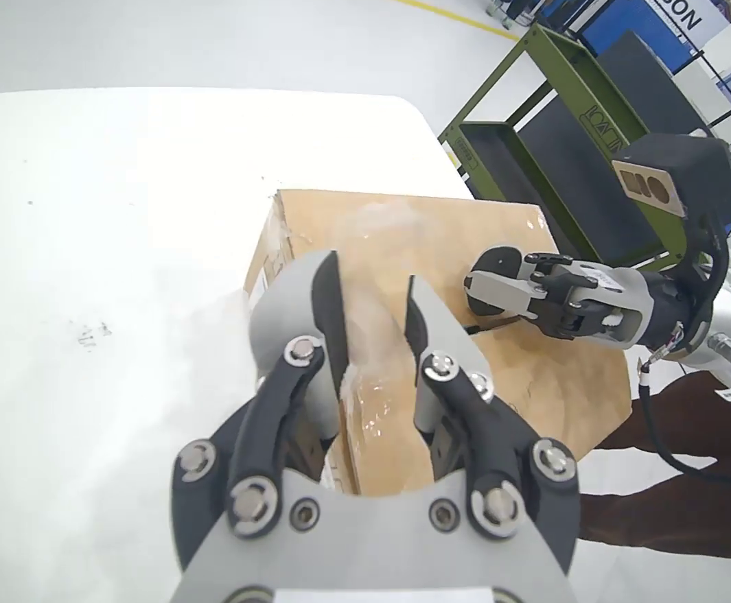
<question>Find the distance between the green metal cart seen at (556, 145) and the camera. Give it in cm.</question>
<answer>about 124.7 cm</answer>
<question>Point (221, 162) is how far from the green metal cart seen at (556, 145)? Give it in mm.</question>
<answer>about 1356 mm</answer>
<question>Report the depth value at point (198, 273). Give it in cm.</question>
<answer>about 33.9 cm</answer>
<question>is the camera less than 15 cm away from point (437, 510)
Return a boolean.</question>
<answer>true</answer>
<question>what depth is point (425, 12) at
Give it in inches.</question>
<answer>about 94.8 in</answer>
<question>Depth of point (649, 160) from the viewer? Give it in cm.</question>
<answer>about 17.1 cm</answer>
